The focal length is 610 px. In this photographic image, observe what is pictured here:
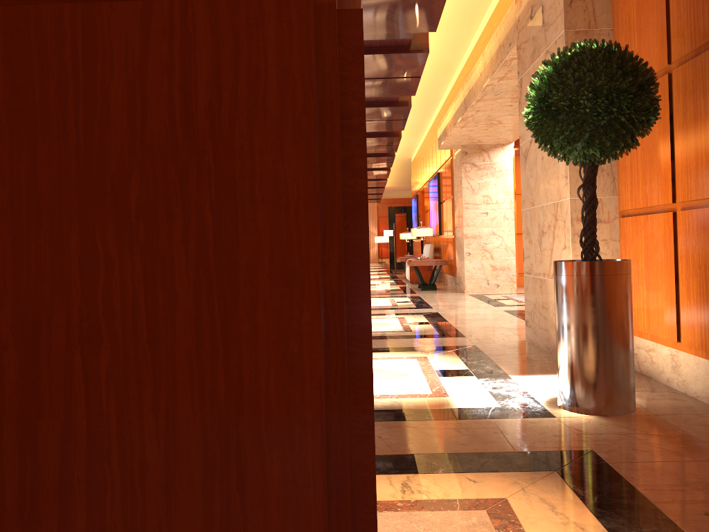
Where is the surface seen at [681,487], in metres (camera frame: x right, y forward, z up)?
(1.17, 2.19, -0.88)

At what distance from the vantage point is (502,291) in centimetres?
1126

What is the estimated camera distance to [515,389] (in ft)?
12.2

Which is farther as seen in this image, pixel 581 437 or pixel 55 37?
pixel 581 437

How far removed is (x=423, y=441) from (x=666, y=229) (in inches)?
78.3

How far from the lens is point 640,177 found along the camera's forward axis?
12.9 feet

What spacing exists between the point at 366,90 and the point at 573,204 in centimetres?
557

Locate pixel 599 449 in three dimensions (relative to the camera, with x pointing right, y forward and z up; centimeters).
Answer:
(104, 262, -89)

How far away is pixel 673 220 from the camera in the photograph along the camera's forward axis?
11.8ft

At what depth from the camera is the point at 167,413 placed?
22.3 inches

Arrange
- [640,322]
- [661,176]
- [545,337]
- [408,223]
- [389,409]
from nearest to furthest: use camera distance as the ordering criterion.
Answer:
[389,409]
[661,176]
[640,322]
[545,337]
[408,223]

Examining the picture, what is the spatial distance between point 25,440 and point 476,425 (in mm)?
2698

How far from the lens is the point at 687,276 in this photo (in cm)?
338

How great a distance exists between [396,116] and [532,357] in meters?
7.24

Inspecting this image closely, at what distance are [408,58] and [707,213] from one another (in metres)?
5.26

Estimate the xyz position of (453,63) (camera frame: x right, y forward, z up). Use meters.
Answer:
(1.80, 11.10, 3.22)

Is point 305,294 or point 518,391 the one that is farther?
point 518,391

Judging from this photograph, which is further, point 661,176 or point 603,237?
point 603,237

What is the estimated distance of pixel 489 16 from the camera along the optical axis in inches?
334

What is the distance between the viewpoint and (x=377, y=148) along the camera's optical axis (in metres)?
14.8

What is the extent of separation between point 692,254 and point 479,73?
4.67 meters

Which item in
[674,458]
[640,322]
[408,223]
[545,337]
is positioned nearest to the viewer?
[674,458]

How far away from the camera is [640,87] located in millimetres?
3076
